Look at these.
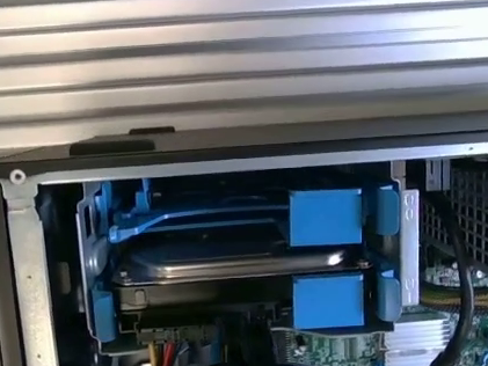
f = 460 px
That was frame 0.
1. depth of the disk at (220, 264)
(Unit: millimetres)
The distance between the camera and the disk at (220, 264) comes out to 176 mm.
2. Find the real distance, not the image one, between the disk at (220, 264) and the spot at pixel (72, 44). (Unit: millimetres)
The segment joining the disk at (220, 264) and the spot at pixel (72, 44) has a length of 208 mm.
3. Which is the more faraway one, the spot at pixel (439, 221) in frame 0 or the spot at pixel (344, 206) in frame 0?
Ranking the spot at pixel (439, 221) in frame 0 and the spot at pixel (344, 206) in frame 0 by depth, the farther comes out as the spot at pixel (439, 221) in frame 0.
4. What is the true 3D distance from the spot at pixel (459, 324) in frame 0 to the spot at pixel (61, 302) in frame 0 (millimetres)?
The direct distance between the spot at pixel (459, 324) in frame 0 and the spot at pixel (61, 302) in frame 0 works out to 187 mm.
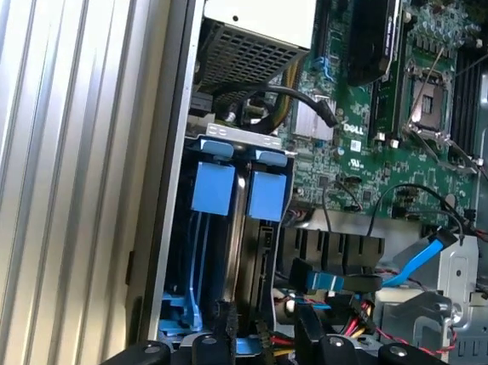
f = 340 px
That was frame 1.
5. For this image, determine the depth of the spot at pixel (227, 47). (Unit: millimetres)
From where the picture was taken, the spot at pixel (227, 47) is about 197 mm away.
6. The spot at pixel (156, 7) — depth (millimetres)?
The estimated depth of the spot at pixel (156, 7) from the camera is 332 mm.
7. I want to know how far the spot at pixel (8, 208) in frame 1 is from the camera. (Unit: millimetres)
By my estimate, the spot at pixel (8, 208) in frame 1 is 282 mm from the camera.
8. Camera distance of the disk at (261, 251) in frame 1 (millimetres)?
Seen from the camera, the disk at (261, 251) in frame 1 lies at a depth of 192 mm.
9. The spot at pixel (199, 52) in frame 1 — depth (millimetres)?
Along the camera's viewing axis, the spot at pixel (199, 52) in frame 1 is 197 mm out.
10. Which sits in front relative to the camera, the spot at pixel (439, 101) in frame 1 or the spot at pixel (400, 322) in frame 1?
Checking the spot at pixel (439, 101) in frame 1 against the spot at pixel (400, 322) in frame 1, the one with less depth is the spot at pixel (400, 322) in frame 1.
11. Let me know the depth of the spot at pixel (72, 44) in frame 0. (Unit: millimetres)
Relative to the camera, the spot at pixel (72, 44) in frame 0 sits at a depth of 301 mm.
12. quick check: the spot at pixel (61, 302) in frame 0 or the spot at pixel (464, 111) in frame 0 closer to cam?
Of the two, the spot at pixel (61, 302) in frame 0 and the spot at pixel (464, 111) in frame 0, the one nearest the camera is the spot at pixel (61, 302) in frame 0.
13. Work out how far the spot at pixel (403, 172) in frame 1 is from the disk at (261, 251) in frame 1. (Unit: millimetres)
The estimated distance from the disk at (261, 251) in frame 1 to the spot at pixel (403, 172) in frame 1 is 278 mm.
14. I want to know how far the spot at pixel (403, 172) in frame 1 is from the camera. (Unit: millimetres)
Measured from the camera, the spot at pixel (403, 172) in frame 1 is 399 mm away.
